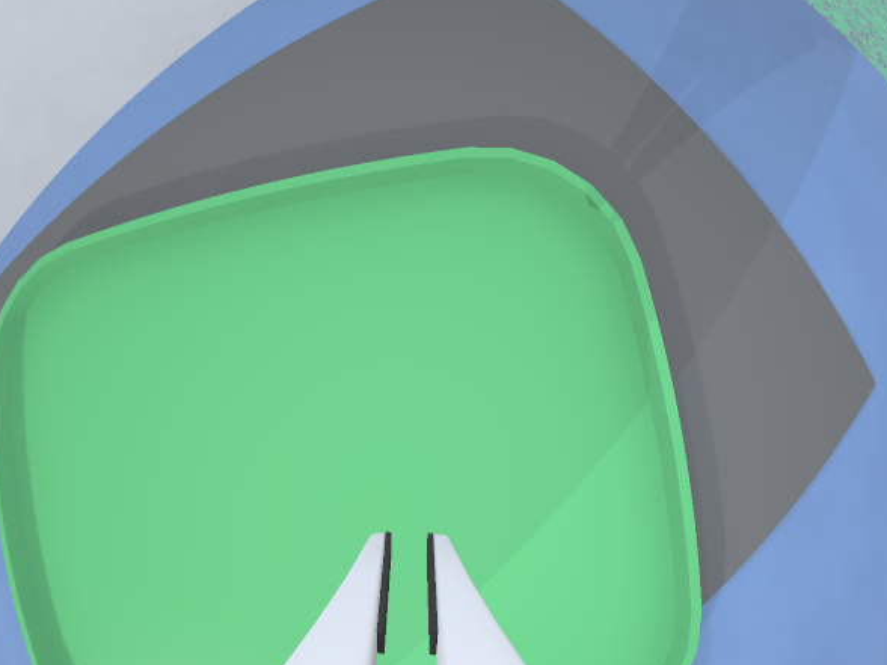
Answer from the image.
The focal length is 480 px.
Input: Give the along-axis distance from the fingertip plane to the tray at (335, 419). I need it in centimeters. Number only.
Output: 8.2
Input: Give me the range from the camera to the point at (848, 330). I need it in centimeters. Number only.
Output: 18.9
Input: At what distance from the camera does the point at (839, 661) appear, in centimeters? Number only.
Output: 15.5
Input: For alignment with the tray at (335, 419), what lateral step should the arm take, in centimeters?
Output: 2.9 to the left
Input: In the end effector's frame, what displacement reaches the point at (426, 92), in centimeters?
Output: 0.6 to the right; 13.5 up; 14.8 forward
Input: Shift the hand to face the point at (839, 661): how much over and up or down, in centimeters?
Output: 24.3 to the right; 14.4 down
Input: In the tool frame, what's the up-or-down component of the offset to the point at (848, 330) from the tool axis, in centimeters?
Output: 3.0 up
